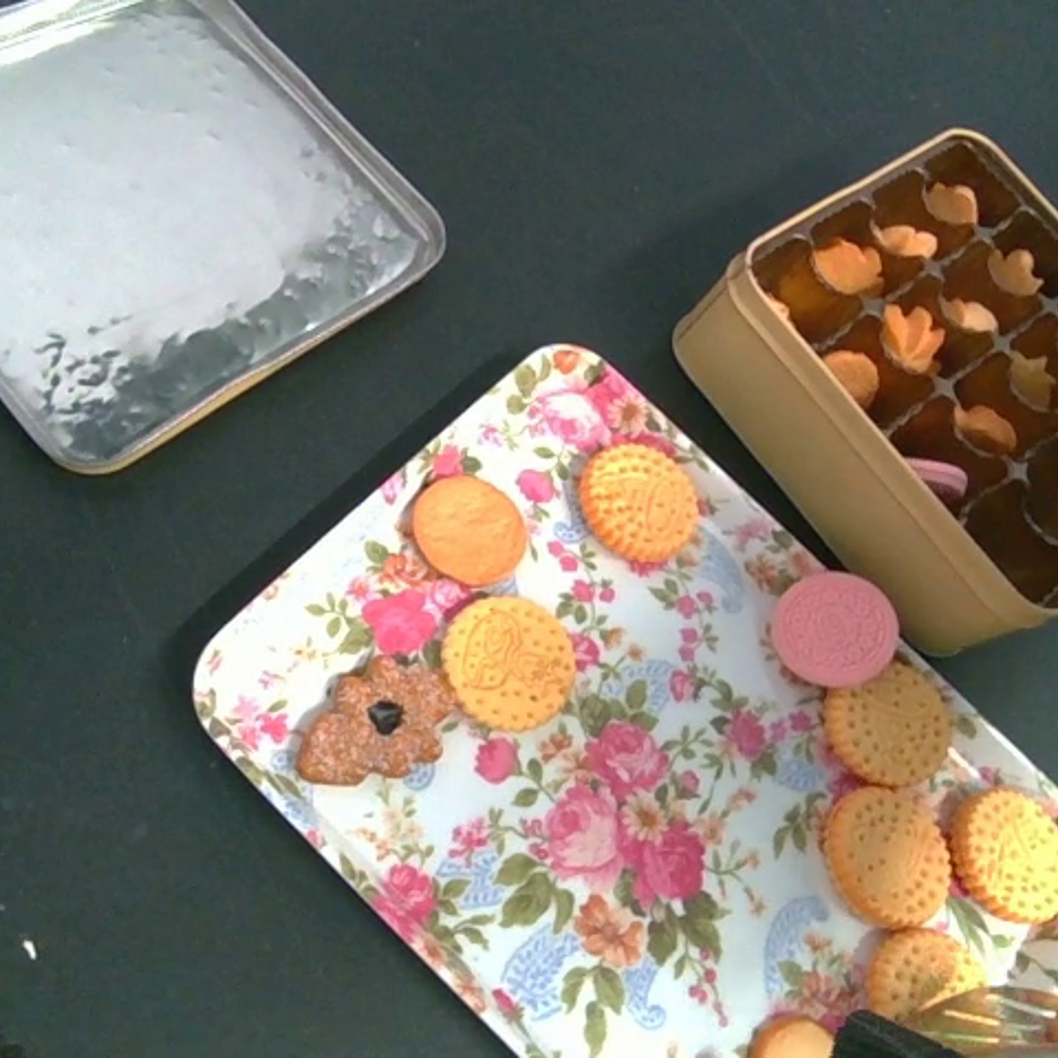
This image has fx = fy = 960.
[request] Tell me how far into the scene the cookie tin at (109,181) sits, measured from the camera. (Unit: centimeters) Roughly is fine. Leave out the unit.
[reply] 37
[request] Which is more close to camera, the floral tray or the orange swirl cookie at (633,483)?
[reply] floral tray
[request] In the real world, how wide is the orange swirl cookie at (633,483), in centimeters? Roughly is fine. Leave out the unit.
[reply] 5
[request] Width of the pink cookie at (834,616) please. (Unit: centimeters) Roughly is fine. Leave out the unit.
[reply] 5
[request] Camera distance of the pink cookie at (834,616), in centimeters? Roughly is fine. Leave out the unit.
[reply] 37
